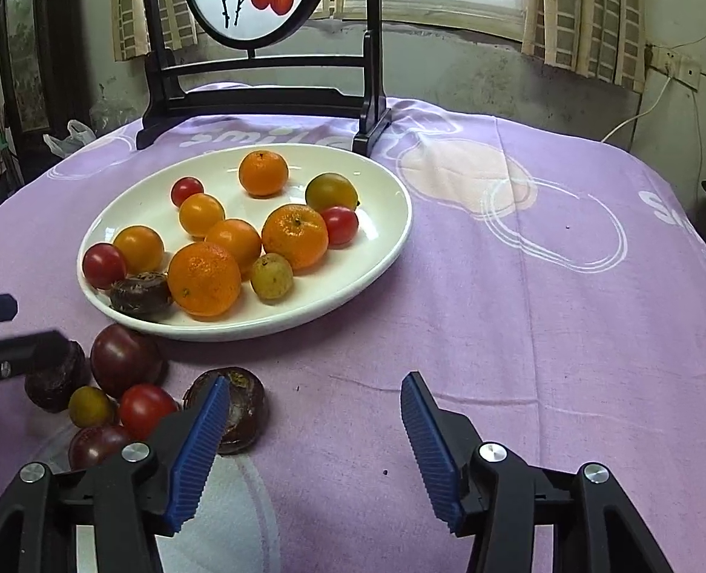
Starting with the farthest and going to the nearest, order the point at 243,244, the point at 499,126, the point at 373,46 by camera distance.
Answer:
the point at 499,126 > the point at 373,46 > the point at 243,244

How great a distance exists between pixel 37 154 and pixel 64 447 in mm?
1806

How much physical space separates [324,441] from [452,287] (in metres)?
0.137

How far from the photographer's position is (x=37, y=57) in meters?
0.876

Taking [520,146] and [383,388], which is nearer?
[383,388]

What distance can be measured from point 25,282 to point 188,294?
206mm

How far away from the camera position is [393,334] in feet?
0.719

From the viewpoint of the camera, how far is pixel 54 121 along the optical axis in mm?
1055

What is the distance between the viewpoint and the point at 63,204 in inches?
13.20

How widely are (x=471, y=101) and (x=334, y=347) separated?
0.987 meters

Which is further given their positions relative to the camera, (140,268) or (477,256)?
(477,256)

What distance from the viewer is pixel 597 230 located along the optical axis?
296 mm

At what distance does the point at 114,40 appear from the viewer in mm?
856

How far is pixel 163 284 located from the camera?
20.2 cm

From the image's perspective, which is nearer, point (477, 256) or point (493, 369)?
point (493, 369)

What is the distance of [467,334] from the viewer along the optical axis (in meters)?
0.220

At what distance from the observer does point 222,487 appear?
14.7 centimetres

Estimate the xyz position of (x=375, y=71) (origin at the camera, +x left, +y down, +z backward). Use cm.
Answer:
(-3.2, -25.8, -39.7)

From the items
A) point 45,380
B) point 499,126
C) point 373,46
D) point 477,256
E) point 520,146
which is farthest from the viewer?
point 499,126

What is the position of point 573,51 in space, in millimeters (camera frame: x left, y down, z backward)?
(-505, -514, -598)

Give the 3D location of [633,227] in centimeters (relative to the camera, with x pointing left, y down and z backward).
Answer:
(-29.0, -5.9, -30.0)

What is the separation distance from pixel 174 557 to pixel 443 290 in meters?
0.222

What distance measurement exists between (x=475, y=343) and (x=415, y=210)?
0.149 meters
